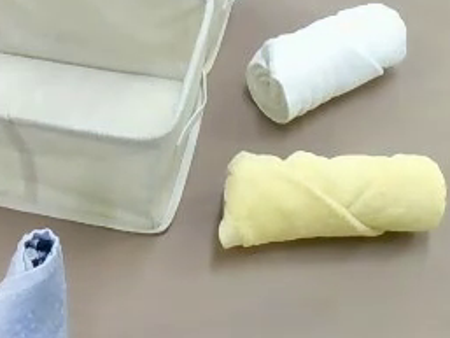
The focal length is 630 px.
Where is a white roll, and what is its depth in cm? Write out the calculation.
Position in the image: (312, 65)
Edge pixels: (310, 26), (343, 91)
Size in the image = √((343 − 310)² + (91 − 26)²) = 73 px
Physical size ≈ 8.5 cm
Distance = focal length × physical size / size in the image = 630 × 8.5 / 73 = 73.4 cm
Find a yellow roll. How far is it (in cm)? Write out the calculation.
Position in the image: (303, 197)
Edge pixels: (225, 200), (445, 200)
Size in the image = 445 − 225 = 220 px
Physical size ≈ 21.6 cm
Distance = focal length × physical size / size in the image = 630 × 21.6 / 220 = 61.9 cm
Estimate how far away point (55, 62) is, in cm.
71.4
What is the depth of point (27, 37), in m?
0.689
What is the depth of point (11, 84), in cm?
68.3
